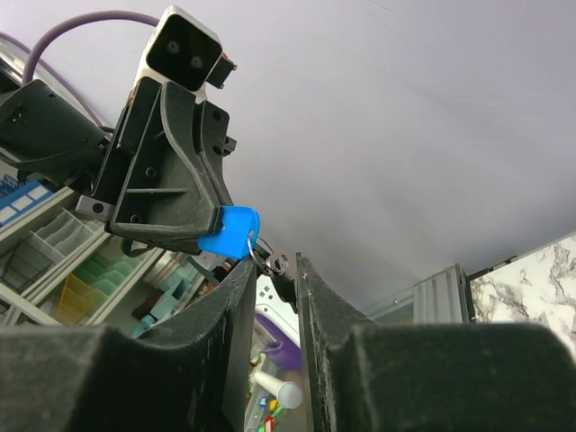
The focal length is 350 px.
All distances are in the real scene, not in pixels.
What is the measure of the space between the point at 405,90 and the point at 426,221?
0.23 meters

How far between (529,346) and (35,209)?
2.34 m

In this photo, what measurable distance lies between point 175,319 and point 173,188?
4.83 inches

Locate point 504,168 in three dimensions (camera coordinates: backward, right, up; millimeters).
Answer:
(-506, 309, 71)

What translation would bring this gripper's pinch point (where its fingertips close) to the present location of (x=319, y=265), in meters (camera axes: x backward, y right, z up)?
(-0.584, 0.065, -0.078)

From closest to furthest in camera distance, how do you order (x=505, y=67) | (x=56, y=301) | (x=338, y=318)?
(x=338, y=318)
(x=505, y=67)
(x=56, y=301)

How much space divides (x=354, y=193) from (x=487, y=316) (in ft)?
0.90

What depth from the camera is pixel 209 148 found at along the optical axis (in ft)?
0.70

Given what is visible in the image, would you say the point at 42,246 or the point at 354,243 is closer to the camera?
the point at 354,243

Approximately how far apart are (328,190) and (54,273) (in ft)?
5.90

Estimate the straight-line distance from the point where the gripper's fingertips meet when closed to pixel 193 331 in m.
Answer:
0.07

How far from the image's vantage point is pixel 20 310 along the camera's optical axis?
5.335ft

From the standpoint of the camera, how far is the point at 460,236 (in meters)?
0.59

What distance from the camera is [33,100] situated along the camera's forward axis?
0.24 metres

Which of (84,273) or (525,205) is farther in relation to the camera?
(84,273)

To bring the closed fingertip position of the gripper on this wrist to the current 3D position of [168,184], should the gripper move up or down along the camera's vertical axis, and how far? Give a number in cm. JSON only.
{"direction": "up", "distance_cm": 3.8}

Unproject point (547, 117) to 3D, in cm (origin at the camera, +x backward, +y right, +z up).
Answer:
(-45.2, 33.3, 13.0)

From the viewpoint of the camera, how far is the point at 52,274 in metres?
1.81

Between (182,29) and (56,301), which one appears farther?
(56,301)

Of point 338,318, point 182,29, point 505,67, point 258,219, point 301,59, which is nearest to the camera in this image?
point 338,318

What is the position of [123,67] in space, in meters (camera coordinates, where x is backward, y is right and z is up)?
(-0.593, -0.282, 0.254)

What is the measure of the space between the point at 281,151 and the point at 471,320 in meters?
0.40

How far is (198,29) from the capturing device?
233 mm

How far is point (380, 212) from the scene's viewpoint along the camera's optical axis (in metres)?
0.61

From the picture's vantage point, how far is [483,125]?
0.48 meters

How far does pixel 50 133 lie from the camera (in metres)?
0.25

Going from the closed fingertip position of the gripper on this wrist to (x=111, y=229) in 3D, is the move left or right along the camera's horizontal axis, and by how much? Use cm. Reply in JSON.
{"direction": "left", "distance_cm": 9.7}
